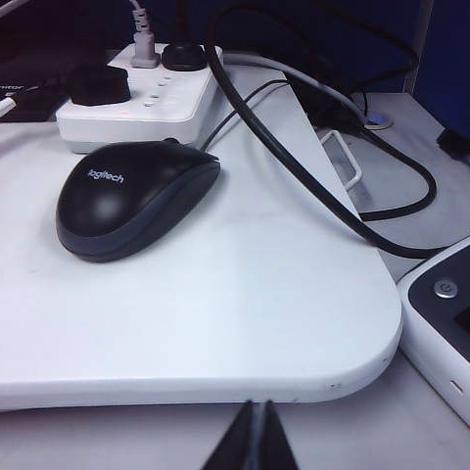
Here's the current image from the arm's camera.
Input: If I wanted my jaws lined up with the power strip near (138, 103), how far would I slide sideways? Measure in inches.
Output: 4 to the left
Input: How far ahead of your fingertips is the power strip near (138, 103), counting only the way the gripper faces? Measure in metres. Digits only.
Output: 0.25
